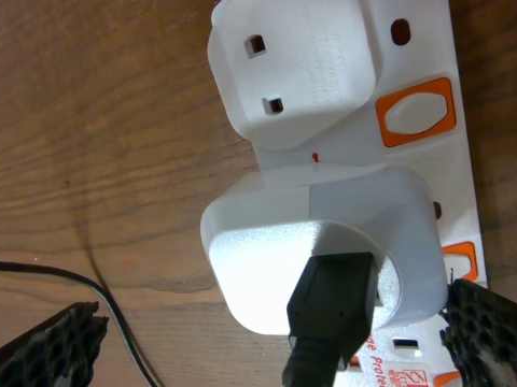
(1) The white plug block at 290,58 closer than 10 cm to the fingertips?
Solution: yes
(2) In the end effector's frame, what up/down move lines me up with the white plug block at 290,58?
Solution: up by 6.4 cm
